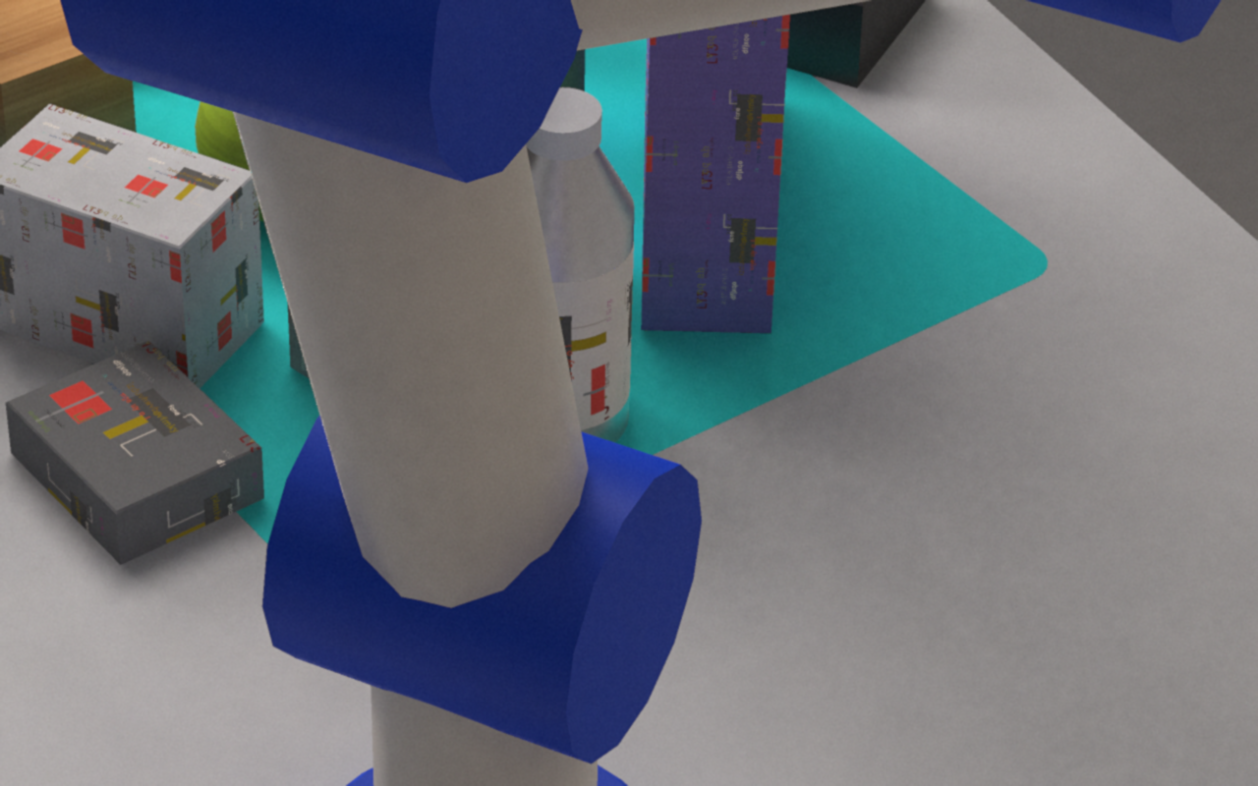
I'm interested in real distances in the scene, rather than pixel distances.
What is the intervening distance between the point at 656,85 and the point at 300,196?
513 millimetres

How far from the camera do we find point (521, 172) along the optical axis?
1.05 m

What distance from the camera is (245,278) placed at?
61.51 inches

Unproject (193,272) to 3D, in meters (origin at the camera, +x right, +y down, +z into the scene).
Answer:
(-0.174, -0.048, 1.519)

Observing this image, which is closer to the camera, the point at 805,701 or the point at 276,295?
the point at 805,701

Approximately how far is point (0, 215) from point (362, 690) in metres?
0.27

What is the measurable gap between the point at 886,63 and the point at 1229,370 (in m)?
0.26

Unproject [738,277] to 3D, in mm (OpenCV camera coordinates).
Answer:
(45, -48, 1574)

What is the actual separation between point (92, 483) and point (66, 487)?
0.02 metres

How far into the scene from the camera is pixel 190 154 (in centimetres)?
155.0

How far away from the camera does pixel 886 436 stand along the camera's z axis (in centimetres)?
154.4

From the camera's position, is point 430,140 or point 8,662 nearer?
point 430,140

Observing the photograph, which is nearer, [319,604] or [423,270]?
[423,270]

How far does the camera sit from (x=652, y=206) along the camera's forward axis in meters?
1.55

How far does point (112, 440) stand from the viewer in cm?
148.8

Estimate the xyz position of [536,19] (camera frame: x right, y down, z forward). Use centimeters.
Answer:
(-2.4, -9.6, 97.9)

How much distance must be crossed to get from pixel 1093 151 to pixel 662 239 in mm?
242

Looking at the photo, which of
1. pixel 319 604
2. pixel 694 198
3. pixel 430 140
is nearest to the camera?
pixel 430 140

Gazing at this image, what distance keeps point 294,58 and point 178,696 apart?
0.52 m

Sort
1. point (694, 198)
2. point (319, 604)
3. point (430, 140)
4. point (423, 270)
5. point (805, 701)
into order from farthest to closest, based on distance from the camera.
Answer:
point (694, 198) > point (805, 701) > point (319, 604) > point (423, 270) > point (430, 140)

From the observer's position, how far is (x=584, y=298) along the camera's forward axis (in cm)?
147.6

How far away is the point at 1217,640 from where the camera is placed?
4.771ft

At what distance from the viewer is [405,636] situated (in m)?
1.18
